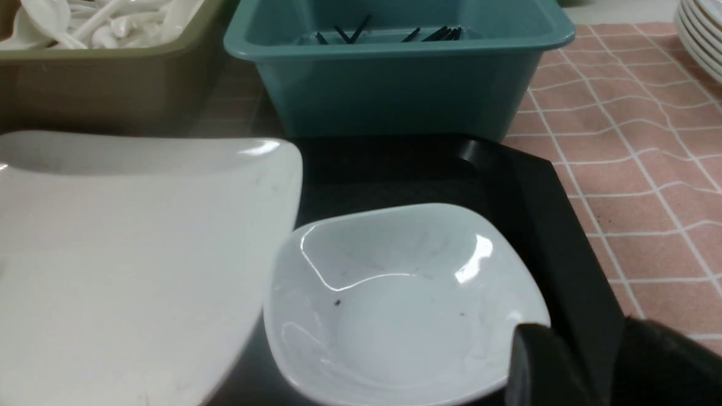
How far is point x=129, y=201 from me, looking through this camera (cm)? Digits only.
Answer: 38.7
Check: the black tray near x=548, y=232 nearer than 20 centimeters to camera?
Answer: No
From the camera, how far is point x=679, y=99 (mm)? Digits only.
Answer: 466
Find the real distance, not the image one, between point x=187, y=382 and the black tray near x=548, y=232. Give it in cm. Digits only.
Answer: 20.0
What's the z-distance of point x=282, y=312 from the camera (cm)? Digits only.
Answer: 27.8
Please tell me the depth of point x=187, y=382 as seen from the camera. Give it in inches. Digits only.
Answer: 10.3
